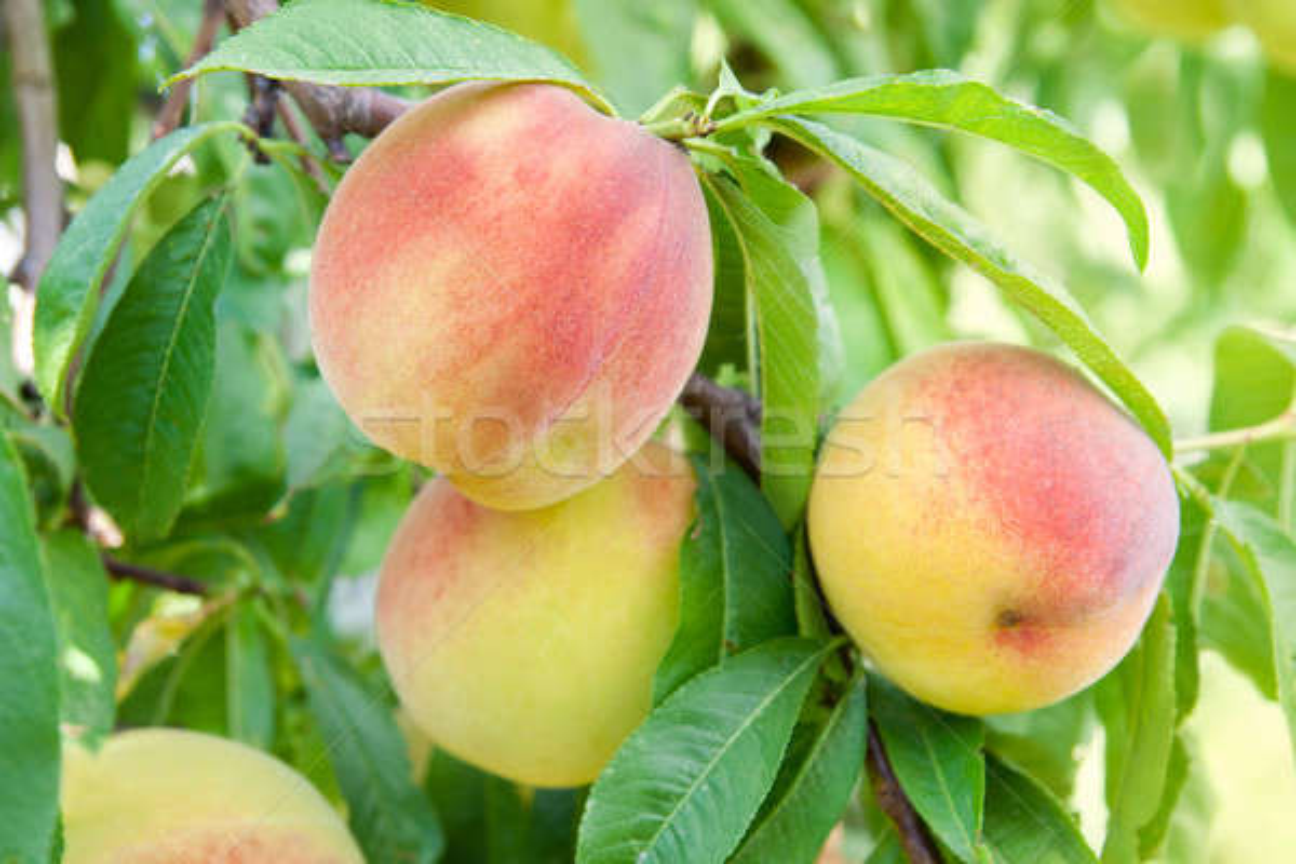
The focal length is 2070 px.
Question: What's the minimum gripper opening that fits around the peach located at 510,290 in inches? Return JSON.
Answer: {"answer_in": 2.8}

Question: For this image, determine the depth of the green leaf located at 970,117. (in inches) Return JSON.
Answer: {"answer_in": 14.4}

Question: Give me the direct distance from the green leaf located at 970,117 to the peach located at 510,290. (in inches) Return JSON.
Answer: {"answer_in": 3.4}

